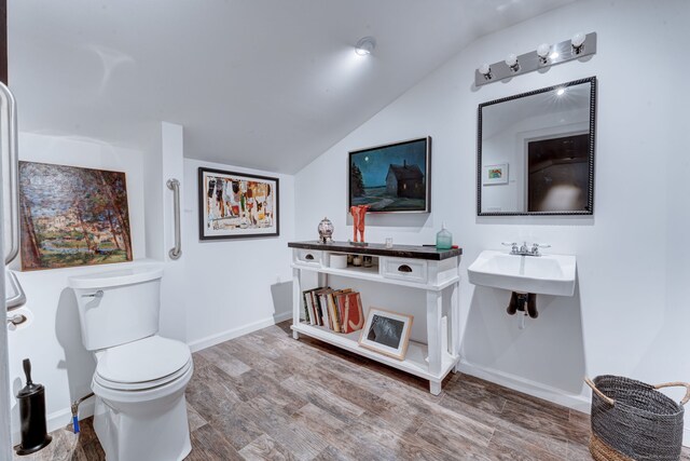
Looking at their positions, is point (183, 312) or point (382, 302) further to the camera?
point (382, 302)

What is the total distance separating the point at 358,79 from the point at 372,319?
1.79 metres

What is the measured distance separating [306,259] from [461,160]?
1.45m

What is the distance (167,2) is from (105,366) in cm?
164

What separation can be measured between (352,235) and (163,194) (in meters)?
1.51

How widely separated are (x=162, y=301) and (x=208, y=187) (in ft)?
3.17

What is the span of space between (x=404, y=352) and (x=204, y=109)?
6.92 ft

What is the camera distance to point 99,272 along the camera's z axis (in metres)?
1.76

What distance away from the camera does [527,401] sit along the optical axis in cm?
186

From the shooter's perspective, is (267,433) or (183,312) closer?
(267,433)

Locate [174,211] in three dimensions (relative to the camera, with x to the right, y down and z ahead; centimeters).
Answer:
(-116, -13, 206)

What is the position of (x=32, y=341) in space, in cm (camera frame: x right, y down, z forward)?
(-166, 59, 162)

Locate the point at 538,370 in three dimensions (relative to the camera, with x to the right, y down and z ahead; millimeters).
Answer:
(1208, 875, 1900)

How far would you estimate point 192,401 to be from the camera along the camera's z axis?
73.3 inches

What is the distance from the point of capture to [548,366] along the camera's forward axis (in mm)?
1868

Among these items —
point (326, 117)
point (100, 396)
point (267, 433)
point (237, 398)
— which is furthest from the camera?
point (326, 117)

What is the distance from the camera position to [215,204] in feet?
8.46

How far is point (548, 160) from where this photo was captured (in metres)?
1.83

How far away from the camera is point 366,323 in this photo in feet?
7.98

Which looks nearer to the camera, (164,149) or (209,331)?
(164,149)

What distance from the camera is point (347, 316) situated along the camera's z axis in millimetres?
2570

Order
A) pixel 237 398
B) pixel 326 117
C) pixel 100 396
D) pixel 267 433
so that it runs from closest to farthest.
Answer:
1. pixel 100 396
2. pixel 267 433
3. pixel 237 398
4. pixel 326 117

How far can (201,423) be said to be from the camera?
167 cm
